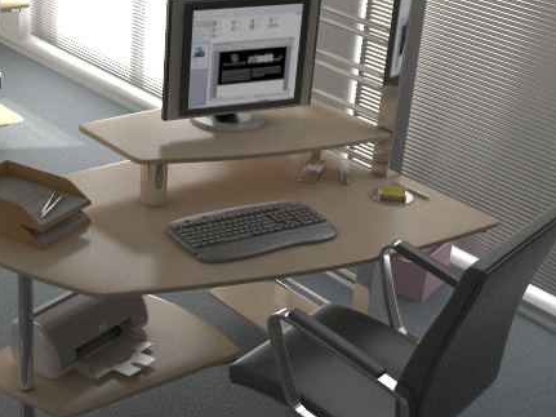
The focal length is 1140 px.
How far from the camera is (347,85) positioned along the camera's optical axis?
16.7ft

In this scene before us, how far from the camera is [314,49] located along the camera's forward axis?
3665mm

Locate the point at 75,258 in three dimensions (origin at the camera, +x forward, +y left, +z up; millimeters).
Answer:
(3053, 546, -135)

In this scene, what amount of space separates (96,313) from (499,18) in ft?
6.60

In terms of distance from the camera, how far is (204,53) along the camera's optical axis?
3.46m

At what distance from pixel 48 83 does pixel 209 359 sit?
3519mm

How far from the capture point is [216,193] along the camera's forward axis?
3535 millimetres

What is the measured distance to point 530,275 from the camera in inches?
115

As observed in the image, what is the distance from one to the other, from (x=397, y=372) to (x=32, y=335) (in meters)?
1.02

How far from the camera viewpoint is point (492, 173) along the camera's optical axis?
4.63 metres

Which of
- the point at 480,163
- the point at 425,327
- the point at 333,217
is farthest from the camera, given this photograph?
the point at 480,163

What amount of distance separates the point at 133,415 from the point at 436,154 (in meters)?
1.85

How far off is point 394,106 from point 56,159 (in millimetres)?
2399

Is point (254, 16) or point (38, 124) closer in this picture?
point (254, 16)

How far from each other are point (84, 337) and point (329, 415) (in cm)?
88

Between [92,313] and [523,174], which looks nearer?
[92,313]

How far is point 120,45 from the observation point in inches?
253

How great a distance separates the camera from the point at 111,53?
6.49 meters

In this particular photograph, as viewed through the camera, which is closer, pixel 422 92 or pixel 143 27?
pixel 422 92

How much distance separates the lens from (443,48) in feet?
15.4

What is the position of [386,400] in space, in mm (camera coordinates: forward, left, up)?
(2970, -280, -499)

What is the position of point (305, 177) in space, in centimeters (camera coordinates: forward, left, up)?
(370, -9, 10)

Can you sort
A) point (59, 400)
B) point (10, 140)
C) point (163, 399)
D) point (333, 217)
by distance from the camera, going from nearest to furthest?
point (59, 400) → point (333, 217) → point (163, 399) → point (10, 140)
